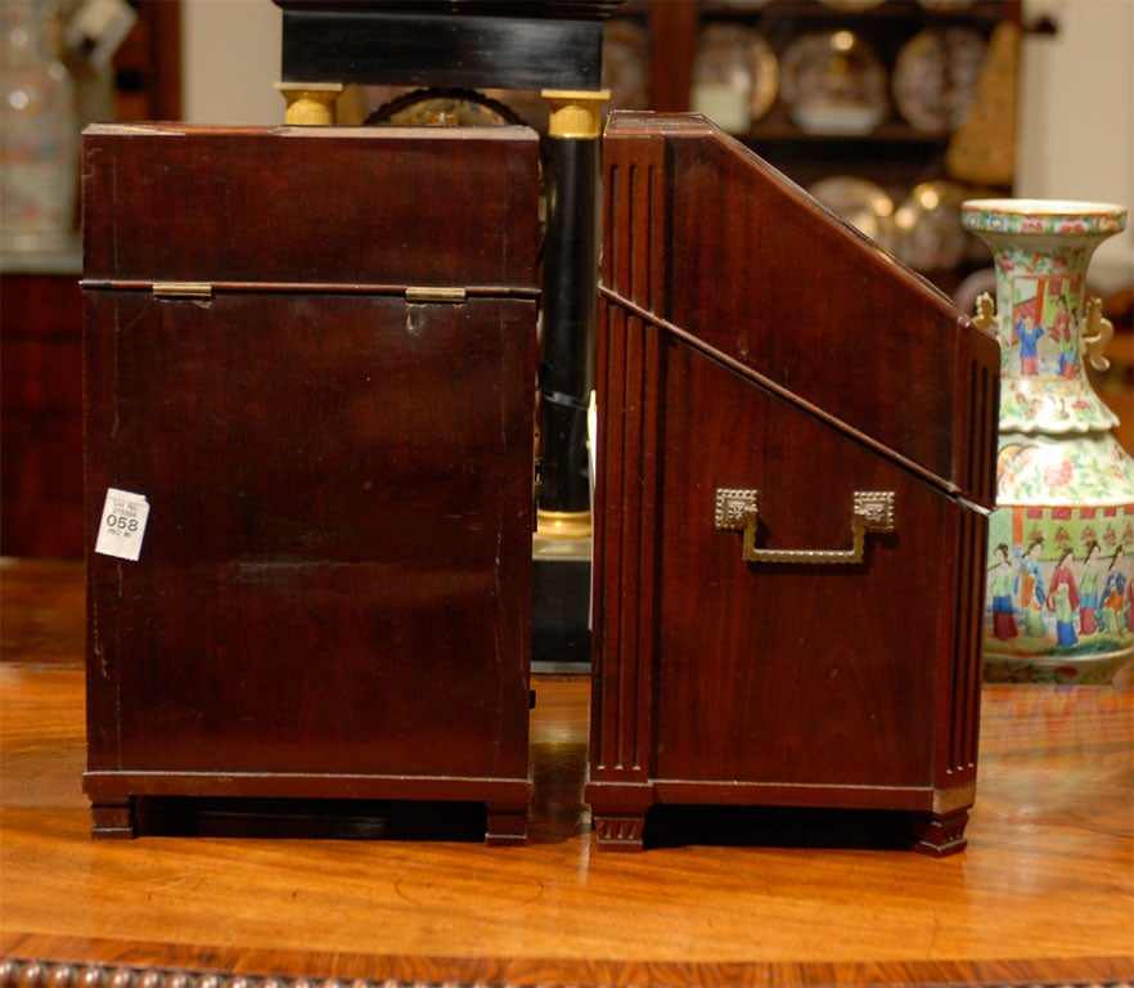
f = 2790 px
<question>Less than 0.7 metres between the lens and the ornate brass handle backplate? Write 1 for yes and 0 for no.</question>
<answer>0</answer>
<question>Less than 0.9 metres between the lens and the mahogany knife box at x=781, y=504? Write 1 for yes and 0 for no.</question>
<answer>0</answer>
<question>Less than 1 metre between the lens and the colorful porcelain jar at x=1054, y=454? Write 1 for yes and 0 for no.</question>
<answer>0</answer>
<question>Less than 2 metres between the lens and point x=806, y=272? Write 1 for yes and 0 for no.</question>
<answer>1</answer>
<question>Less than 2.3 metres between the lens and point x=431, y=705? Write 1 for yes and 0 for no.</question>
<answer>1</answer>
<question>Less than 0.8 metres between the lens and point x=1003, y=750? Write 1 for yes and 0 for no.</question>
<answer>0</answer>
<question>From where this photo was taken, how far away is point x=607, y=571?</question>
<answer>1.60 metres</answer>
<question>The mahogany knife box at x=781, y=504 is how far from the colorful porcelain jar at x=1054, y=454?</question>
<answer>0.46 metres</answer>
